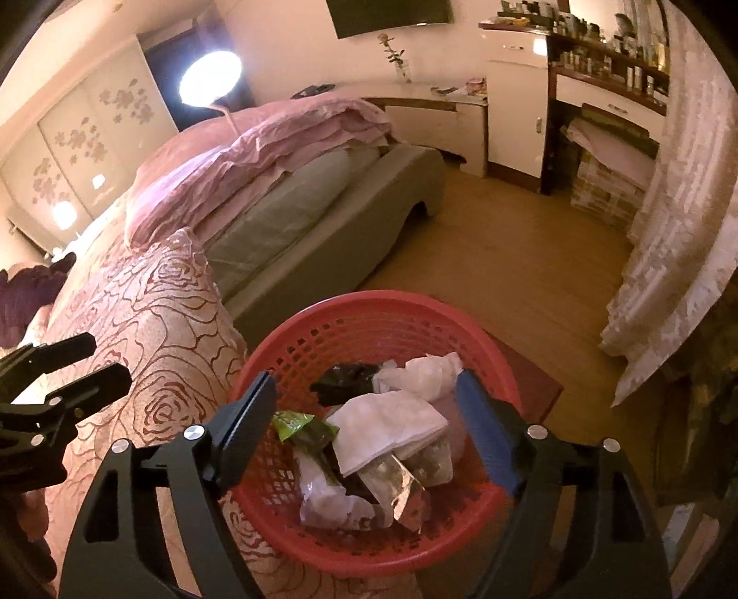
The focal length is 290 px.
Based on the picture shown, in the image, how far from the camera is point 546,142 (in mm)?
902

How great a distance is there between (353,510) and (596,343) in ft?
2.774

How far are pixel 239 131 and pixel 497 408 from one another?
42.53 inches

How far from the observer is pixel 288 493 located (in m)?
0.184

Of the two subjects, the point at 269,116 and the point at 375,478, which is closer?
the point at 375,478

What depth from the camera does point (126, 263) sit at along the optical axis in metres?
0.330

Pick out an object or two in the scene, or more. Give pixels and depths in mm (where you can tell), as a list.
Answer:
- green wrapper [300, 426]: 186 mm
- red mesh basket [369, 322]
- folded white tissue [392, 429]: 188 mm

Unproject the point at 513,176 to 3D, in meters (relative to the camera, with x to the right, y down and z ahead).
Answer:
(0.695, -0.595, 1.153)

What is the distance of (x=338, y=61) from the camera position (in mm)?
1662

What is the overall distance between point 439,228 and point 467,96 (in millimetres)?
672

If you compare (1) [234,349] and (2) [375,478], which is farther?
(1) [234,349]

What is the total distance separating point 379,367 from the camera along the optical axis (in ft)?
0.880

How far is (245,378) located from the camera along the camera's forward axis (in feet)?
0.668

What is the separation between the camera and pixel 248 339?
71.0 centimetres

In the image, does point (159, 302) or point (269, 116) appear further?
point (269, 116)

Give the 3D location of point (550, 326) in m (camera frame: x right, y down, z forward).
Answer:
(0.541, 0.077, 0.721)

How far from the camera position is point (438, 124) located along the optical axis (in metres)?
1.196

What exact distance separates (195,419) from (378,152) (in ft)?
3.248
